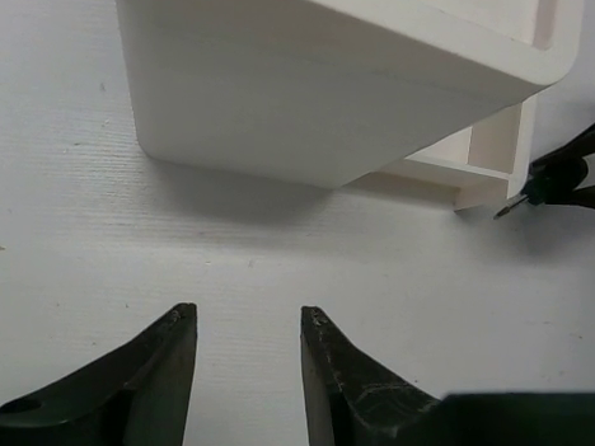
Query: Which one is deeper in the image, point 104,381 or point 235,128?
Result: Point 235,128
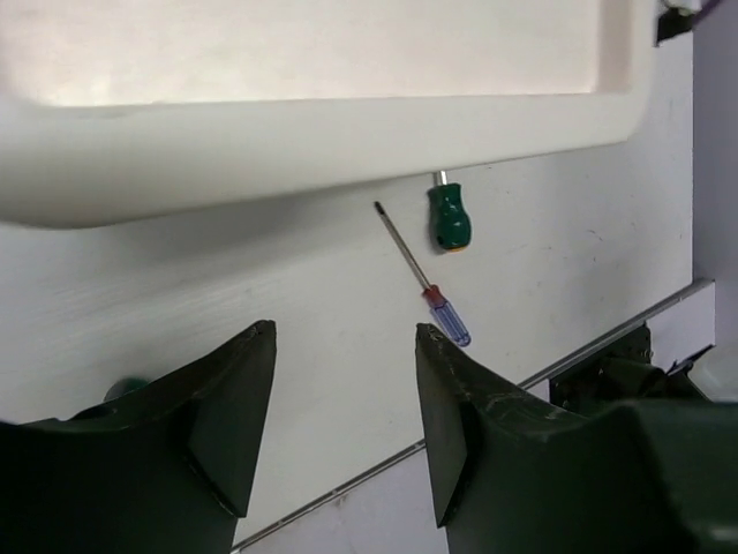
Query: Which one is deeper in the image, point 699,141 or point 582,174?
Result: Point 699,141
